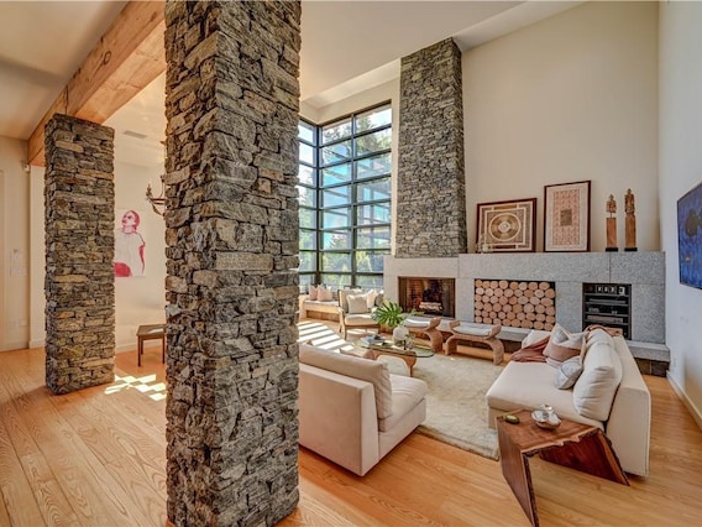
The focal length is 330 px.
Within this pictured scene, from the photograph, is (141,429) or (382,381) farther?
(141,429)

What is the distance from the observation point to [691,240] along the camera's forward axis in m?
2.97

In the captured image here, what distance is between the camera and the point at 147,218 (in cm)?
564

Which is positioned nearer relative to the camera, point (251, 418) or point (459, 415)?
point (251, 418)

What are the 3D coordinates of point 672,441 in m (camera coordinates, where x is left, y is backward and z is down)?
(-2.51, -2.62, 1.39)

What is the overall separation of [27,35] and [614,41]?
689 cm

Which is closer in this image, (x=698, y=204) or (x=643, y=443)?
(x=643, y=443)

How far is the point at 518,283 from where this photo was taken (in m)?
5.25

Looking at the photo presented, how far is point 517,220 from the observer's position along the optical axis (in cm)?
554

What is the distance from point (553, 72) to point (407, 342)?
4.92m

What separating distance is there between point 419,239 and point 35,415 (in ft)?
18.5

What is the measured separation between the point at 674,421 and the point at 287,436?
3397 millimetres

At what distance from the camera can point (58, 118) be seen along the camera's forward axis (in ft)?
11.0

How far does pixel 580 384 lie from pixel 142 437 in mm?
3339

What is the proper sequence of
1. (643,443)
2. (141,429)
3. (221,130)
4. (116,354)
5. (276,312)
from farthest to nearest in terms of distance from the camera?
(116,354), (141,429), (643,443), (276,312), (221,130)

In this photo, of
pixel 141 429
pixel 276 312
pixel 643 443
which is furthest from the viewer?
pixel 141 429

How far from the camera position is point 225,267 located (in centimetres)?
145

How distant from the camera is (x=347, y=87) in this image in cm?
746

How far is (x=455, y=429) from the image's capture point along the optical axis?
8.96ft

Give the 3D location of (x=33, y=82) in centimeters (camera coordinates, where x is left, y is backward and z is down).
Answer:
(317, -318, -181)

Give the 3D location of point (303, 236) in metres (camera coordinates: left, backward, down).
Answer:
(1.23, -8.34, -0.68)

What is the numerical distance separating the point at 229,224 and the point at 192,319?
1.60 feet

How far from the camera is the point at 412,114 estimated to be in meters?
6.33
